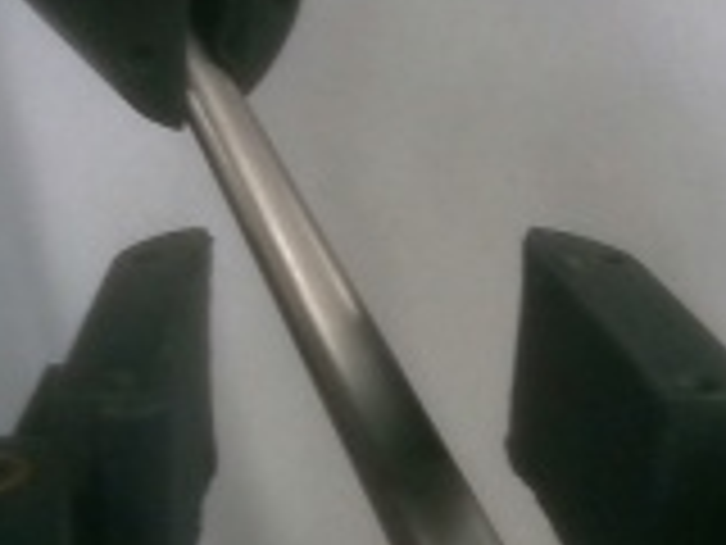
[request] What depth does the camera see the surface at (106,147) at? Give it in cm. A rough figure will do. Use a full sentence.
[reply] From where the picture was taken, the surface at (106,147) is about 17 centimetres away.
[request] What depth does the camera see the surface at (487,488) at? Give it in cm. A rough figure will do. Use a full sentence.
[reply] From where the picture was taken, the surface at (487,488) is about 17 centimetres away.
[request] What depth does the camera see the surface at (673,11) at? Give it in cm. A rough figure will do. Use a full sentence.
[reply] From where the picture was taken, the surface at (673,11) is about 21 centimetres away.
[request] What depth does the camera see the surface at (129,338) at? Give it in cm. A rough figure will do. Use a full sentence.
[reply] From where the picture was taken, the surface at (129,338) is about 8 centimetres away.
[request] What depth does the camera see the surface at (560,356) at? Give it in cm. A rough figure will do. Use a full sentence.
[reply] From where the picture was taken, the surface at (560,356) is about 9 centimetres away.
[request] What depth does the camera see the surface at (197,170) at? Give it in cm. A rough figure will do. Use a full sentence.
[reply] From where the picture was taken, the surface at (197,170) is about 17 centimetres away.
